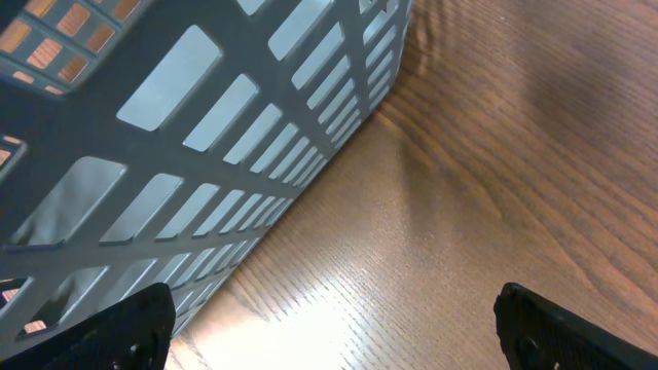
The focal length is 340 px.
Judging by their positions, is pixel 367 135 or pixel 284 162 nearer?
pixel 284 162

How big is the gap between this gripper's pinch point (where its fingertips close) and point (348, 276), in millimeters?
174

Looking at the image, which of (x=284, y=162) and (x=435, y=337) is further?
(x=435, y=337)

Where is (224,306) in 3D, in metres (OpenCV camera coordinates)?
(-0.090, 0.102, 0.281)

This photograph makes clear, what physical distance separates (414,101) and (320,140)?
4.99 inches

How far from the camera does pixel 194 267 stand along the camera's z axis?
167 mm

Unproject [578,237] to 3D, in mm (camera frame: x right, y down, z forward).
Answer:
(177, 37, 237)

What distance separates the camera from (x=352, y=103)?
184 millimetres

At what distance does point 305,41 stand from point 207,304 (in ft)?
0.83

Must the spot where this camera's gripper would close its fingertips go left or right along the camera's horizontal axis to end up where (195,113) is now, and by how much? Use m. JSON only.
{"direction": "left", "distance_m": 0.033}

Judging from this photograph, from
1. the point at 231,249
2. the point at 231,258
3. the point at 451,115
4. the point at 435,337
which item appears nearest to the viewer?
the point at 231,249

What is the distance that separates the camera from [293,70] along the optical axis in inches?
4.23

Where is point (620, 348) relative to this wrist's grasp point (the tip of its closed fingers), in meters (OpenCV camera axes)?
(0.054, -0.004, -0.035)

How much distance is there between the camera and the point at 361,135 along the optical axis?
0.28 meters

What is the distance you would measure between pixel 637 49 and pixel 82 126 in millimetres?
345

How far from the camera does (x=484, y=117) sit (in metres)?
0.26

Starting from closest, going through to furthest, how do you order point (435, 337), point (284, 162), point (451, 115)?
point (284, 162)
point (435, 337)
point (451, 115)

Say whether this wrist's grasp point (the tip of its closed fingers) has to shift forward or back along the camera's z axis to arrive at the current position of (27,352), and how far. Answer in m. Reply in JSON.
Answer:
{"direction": "back", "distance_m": 0.033}

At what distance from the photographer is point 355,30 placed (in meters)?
0.12

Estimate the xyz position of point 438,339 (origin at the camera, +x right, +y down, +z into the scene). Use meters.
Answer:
(0.079, 0.114, 0.245)

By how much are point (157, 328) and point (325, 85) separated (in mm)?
103

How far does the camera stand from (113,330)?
75 millimetres

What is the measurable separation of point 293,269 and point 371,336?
80 millimetres

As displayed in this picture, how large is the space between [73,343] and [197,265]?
0.344 ft

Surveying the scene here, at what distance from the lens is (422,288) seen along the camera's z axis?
0.829 feet

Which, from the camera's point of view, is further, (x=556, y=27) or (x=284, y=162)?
(x=556, y=27)

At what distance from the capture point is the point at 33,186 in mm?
63
